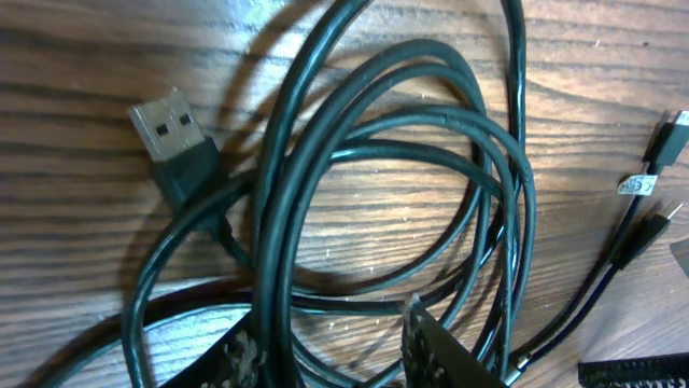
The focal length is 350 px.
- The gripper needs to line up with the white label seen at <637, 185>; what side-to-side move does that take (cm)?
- Estimate: 15.2 centimeters to the right.
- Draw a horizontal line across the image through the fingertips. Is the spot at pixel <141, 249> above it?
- Yes.
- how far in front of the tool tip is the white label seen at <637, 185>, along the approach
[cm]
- It's 9.3 centimeters.
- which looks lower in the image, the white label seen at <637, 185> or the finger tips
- In the image, the finger tips appear lower than the white label seen at <637, 185>.
